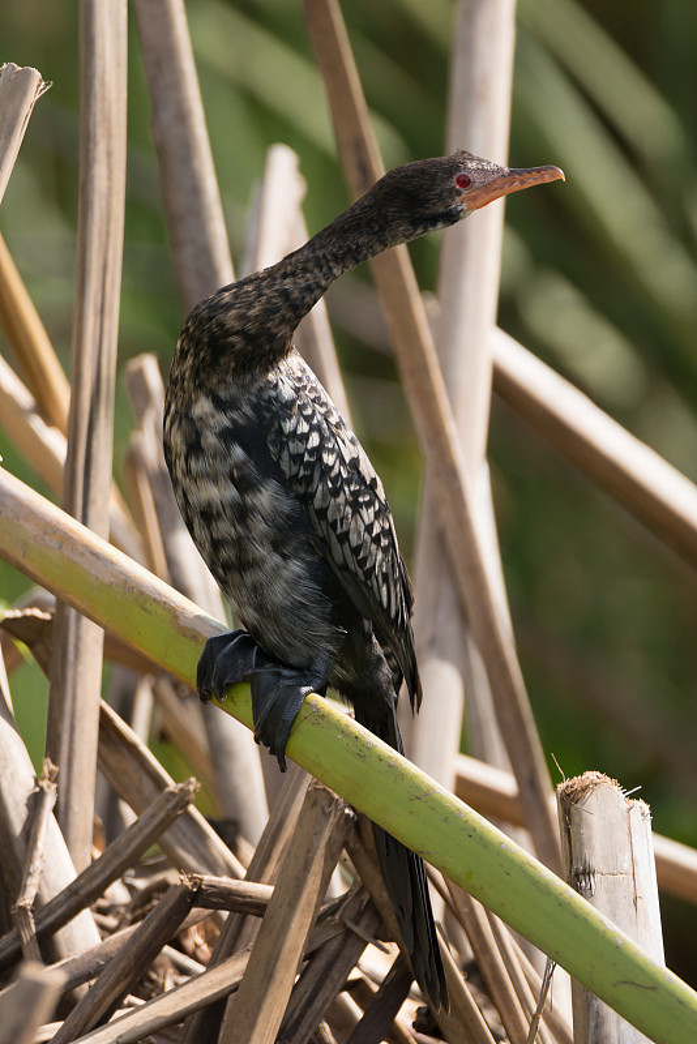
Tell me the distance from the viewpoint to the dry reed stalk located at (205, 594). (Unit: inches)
I'd say 31.7 in.
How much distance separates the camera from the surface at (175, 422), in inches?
Its depth is about 25.5 in.
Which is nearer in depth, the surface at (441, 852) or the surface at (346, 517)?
The surface at (441, 852), it seems.
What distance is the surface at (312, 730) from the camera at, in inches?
Estimated at 20.4 in.
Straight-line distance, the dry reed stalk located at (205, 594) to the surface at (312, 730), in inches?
11.6 in or so.
